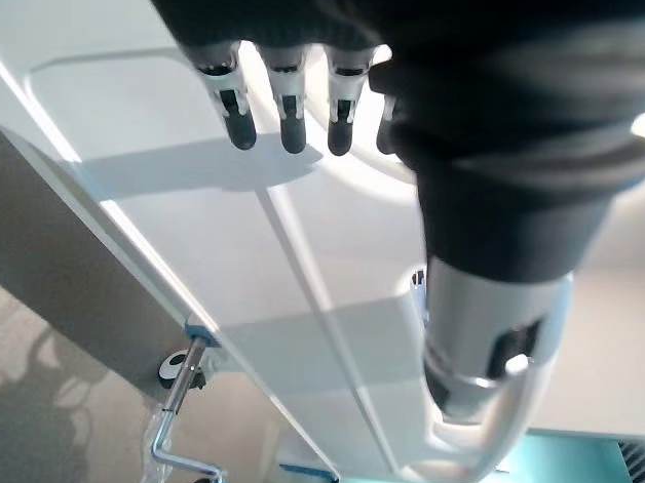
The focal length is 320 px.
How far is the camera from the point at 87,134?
8.14 inches

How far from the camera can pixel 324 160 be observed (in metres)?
0.19

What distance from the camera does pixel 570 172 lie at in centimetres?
5.0

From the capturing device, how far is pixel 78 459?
647 millimetres

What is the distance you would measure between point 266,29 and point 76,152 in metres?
0.21

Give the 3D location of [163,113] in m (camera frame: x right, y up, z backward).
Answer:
(-0.090, 0.073, -0.189)

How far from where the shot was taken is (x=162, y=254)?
0.887 feet

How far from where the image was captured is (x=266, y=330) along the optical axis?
12.56 inches

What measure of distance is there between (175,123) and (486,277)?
7.43 inches

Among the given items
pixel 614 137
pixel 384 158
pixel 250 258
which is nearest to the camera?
pixel 614 137

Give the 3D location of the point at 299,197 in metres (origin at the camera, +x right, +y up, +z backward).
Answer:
(-0.014, 0.028, -0.206)

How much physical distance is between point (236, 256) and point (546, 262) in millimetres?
224

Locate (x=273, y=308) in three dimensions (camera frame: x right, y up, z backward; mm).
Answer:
(-44, -61, -292)

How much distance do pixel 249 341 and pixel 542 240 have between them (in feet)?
1.07

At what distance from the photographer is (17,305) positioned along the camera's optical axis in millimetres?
570

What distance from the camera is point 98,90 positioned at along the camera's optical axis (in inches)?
7.41

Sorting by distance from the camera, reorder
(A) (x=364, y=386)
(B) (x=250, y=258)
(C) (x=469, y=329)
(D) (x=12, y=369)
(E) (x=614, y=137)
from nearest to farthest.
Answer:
(E) (x=614, y=137)
(C) (x=469, y=329)
(B) (x=250, y=258)
(A) (x=364, y=386)
(D) (x=12, y=369)

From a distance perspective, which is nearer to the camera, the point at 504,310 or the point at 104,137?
the point at 504,310

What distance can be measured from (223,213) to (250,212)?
0.02 m

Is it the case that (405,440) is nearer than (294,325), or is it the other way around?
(294,325)

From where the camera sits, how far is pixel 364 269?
23.6 centimetres
